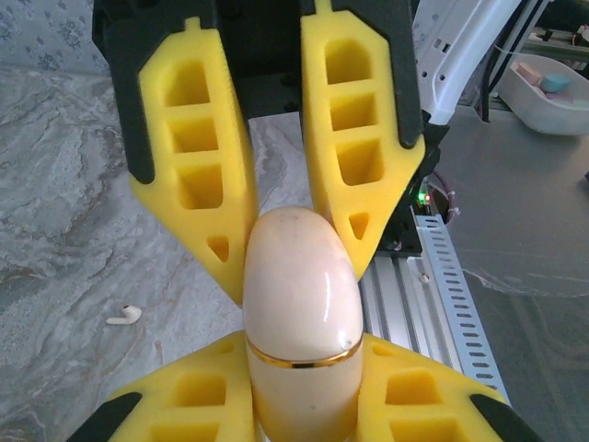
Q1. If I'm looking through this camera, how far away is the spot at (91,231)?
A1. 40.7 cm

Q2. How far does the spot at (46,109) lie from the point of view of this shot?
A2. 53.9 cm

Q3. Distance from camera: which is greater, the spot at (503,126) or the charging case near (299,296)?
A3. The spot at (503,126)

